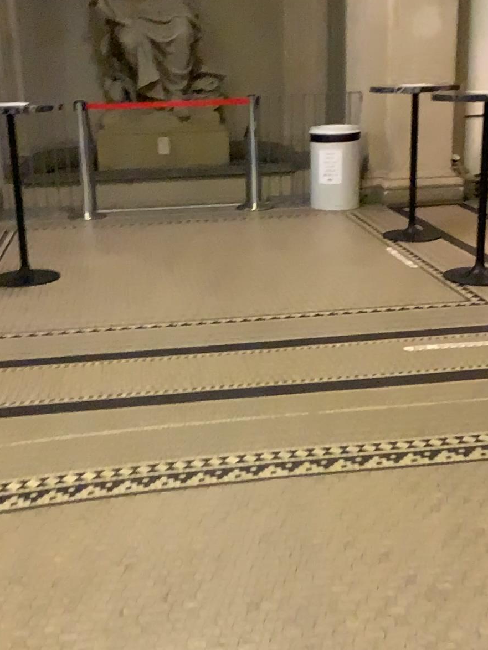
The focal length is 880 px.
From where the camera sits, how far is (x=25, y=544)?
2.62 metres

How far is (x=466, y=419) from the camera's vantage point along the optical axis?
132 inches

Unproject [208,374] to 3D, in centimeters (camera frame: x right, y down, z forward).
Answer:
(-16, 22, 391)

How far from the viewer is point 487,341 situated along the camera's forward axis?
13.7 ft

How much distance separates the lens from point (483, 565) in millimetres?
2455

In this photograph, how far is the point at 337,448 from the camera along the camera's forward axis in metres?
3.17

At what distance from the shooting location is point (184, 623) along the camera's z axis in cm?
224

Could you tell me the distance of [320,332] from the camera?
14.3 ft

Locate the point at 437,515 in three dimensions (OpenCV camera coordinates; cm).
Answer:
(59, 58, 271)

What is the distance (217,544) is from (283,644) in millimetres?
474

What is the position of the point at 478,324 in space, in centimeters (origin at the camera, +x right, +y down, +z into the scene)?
(117, 0, 439)

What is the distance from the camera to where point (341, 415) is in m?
3.45

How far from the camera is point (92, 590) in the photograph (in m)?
2.39
